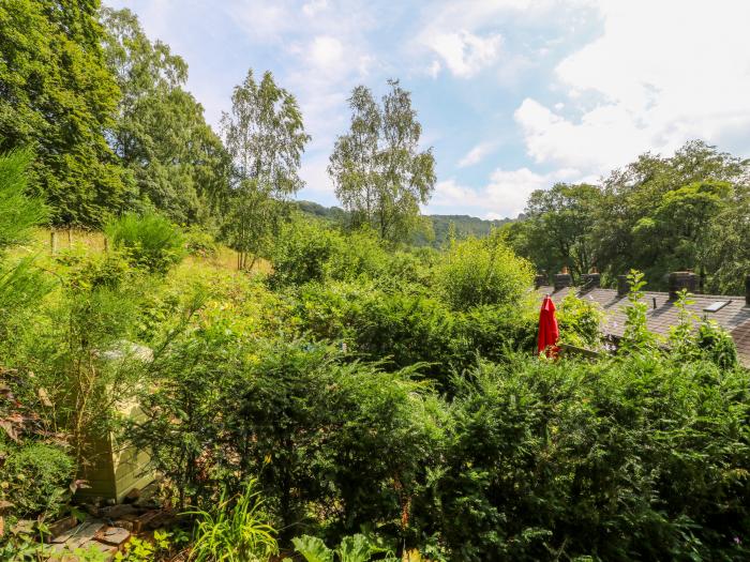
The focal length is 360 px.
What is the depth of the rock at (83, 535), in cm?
225.0
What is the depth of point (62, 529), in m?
2.28
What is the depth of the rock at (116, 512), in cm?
252.7
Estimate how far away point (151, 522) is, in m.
2.45
